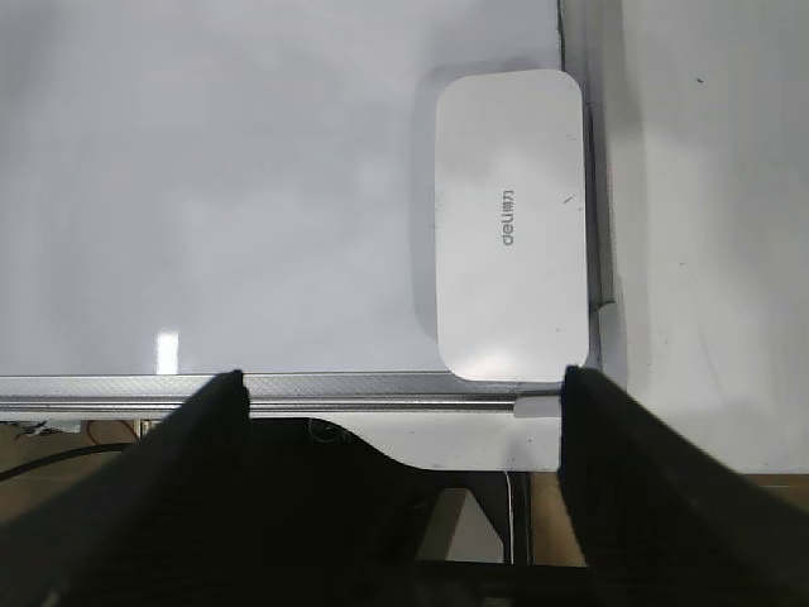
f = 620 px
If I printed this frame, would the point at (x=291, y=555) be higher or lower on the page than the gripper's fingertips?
Lower.
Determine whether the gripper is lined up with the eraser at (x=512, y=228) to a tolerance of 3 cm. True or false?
False.
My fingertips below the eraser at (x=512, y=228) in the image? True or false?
True.
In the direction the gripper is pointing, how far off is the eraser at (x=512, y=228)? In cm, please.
14.6
